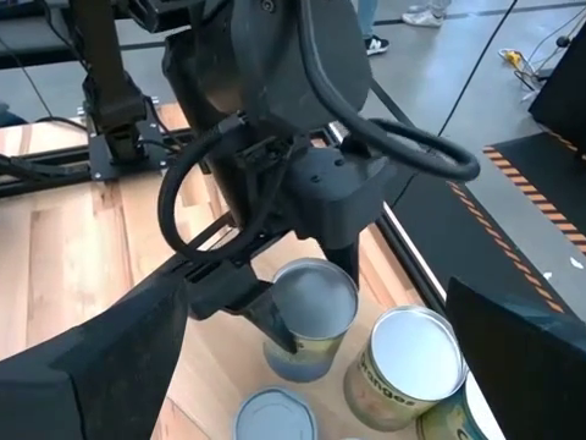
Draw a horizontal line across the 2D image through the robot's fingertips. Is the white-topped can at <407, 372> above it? nope
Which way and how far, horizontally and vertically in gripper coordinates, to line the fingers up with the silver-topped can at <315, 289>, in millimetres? right by 11, down by 98
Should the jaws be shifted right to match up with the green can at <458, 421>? yep
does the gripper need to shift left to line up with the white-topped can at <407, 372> nope
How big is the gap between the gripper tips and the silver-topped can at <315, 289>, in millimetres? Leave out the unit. 195
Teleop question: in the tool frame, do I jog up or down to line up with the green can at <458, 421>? down
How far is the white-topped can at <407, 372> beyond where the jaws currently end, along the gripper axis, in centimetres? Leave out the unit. 11.9
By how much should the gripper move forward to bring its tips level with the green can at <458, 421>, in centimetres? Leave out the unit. 10.7
